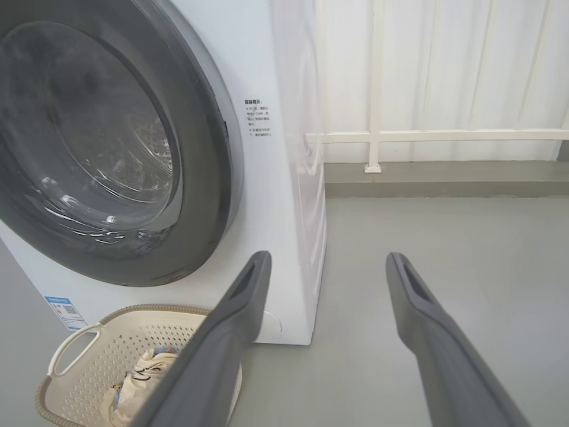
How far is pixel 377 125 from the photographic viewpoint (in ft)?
4.05

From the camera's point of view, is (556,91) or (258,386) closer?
(258,386)

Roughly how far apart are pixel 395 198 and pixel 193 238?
977 millimetres

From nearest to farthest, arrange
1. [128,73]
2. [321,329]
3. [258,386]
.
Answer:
[128,73]
[258,386]
[321,329]

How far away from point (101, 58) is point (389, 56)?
3.554 ft

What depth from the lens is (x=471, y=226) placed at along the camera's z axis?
950mm

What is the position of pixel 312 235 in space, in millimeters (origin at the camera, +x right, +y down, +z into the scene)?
(57, 47, 614)

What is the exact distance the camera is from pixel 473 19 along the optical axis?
1027 mm

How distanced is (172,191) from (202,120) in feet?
0.46

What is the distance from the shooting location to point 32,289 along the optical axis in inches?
37.81

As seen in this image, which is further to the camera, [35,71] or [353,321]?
[353,321]

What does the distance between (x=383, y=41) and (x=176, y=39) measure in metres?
1.06

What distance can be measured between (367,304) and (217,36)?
0.63m

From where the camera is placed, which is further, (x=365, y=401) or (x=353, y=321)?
(x=353, y=321)

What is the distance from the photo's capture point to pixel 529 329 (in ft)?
1.85

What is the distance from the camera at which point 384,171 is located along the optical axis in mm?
1332

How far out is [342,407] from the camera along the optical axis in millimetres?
494

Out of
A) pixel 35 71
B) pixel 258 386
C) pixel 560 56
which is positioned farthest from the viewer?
pixel 560 56

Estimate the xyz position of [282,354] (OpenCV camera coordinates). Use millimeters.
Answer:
(-6, 308, 616)

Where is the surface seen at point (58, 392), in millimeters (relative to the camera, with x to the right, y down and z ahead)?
(-374, 297, 487)

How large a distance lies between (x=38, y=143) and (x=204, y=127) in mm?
364

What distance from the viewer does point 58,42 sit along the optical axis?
411 millimetres

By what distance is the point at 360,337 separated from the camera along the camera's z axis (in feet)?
2.04
